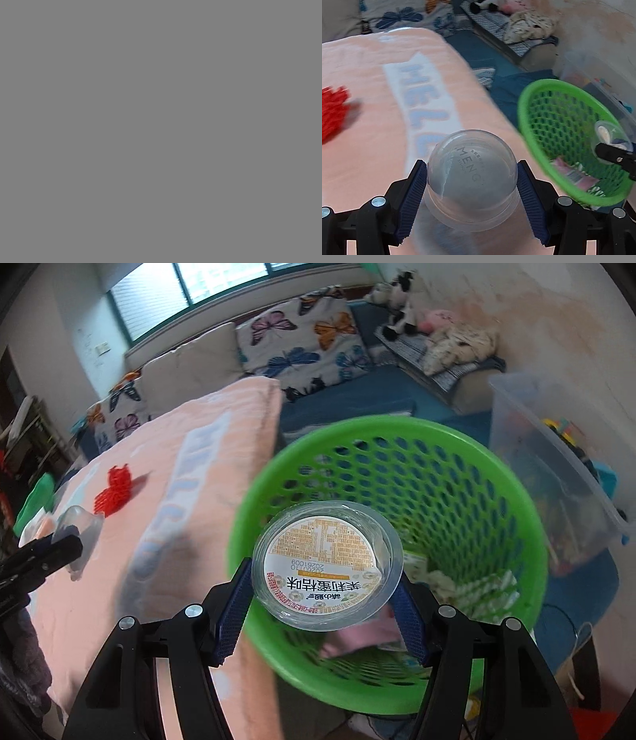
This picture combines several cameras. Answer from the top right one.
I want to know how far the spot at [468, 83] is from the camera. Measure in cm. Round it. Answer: Approximately 34 cm.
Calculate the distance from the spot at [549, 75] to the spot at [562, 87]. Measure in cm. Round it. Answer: Looks like 70 cm.
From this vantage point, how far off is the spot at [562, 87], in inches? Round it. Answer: The depth is 15 in.
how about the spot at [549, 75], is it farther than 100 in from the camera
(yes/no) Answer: no
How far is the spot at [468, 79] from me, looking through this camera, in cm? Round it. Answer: About 35 cm from the camera.
